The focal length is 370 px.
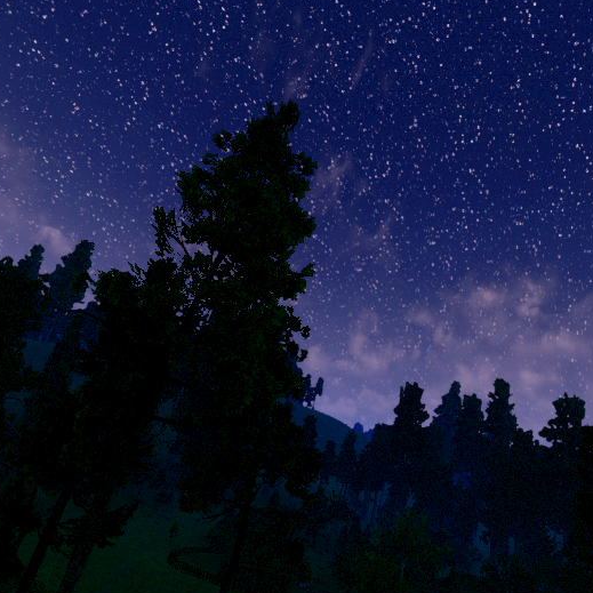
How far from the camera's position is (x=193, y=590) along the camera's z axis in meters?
49.0

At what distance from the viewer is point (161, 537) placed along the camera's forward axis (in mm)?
73869

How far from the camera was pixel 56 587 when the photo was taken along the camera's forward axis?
1747 inches

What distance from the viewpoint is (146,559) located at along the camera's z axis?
188 ft

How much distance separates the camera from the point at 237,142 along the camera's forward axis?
2797 centimetres

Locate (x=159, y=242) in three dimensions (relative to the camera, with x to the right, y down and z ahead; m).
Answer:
(-7.77, -3.12, 21.54)

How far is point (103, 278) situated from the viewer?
82.1ft

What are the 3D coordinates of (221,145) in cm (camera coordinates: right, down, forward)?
(-597, -1226, 3058)

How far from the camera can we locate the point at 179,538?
75.6 meters

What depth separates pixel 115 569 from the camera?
53.1 m

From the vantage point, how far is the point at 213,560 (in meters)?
69.3
